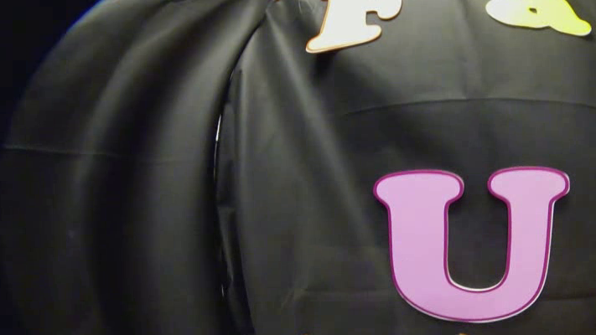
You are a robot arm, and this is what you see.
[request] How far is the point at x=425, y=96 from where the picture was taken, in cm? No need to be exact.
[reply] roughly 42 cm
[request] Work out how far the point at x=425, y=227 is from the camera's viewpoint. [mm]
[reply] roughly 375 mm
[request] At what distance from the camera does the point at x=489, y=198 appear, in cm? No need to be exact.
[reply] roughly 33 cm
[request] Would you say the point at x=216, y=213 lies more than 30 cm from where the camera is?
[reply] yes
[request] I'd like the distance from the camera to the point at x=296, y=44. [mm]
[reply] roughly 615 mm
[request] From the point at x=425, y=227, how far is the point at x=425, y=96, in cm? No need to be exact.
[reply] roughly 26 cm
